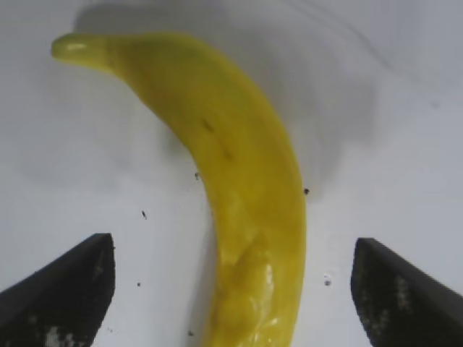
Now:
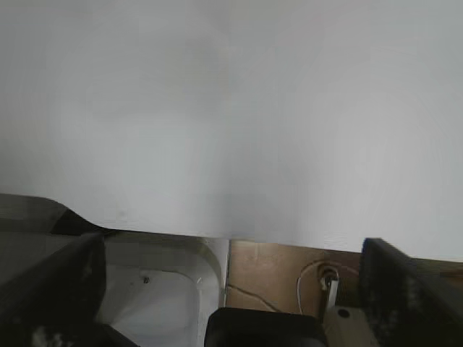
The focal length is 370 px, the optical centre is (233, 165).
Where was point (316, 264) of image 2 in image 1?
out of view
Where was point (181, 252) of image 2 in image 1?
out of view
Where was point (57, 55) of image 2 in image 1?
out of view
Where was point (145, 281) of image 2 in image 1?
out of view
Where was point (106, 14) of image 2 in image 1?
out of view
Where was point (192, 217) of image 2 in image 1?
out of view
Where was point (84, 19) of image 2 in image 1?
out of view
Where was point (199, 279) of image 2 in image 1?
out of view
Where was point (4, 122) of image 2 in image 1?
out of view
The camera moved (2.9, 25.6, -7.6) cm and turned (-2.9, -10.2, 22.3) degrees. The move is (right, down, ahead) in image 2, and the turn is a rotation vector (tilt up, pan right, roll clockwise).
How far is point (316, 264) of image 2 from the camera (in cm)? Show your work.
In image 1: out of view, so can't triangulate
Depth by eye ≈ 95.8 cm
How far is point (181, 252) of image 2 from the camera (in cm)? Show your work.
In image 1: out of view, so can't triangulate
Depth by eye ≈ 49.5 cm
